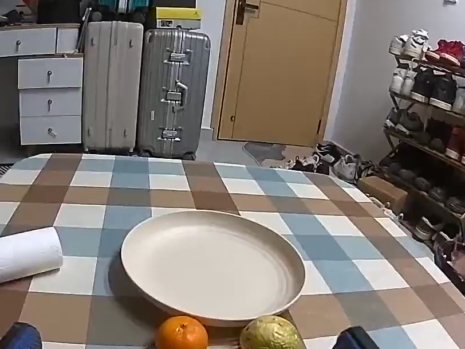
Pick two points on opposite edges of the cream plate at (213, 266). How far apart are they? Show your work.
Physical size ≈ 19.7 cm
Opposite edges: (126, 236), (298, 296)
Size in pixels = √((298 - 126)² + (296 - 236)²) = 182 px
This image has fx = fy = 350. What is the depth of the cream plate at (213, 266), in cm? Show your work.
Depth = focal length · physical size / size in pixels = 350 · 19.7 / 182 = 37.9 cm
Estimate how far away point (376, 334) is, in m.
0.318
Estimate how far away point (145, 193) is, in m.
0.551
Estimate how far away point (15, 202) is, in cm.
48.4
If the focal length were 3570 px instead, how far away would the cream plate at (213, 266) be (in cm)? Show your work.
Depth = focal length · physical size / size in pixels = 3570 · 19.7 / 182 = 386.4 cm
